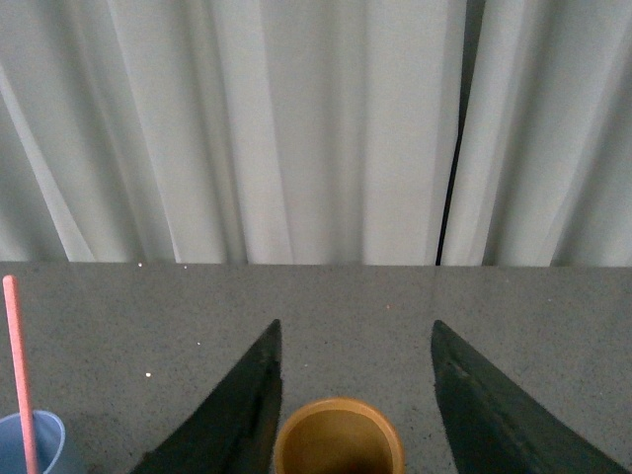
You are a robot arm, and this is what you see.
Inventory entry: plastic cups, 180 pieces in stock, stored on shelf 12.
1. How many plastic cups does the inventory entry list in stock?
The entry lists 180 pieces in stock.
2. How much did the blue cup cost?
I can't tell the blue cup's price from a photo.
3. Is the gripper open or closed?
The gripper is open.
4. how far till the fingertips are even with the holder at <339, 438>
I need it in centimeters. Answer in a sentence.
Projected onto the approach axis, the distance from the fingertips to the holder at <339, 438> comes to 10.4 centimetres.
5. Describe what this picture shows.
Two dark gripper fingers reach over a dark grey surface toward an orange-brown cup, with a pink stick standing in a blue cup on the left and pale grey curtains behind.
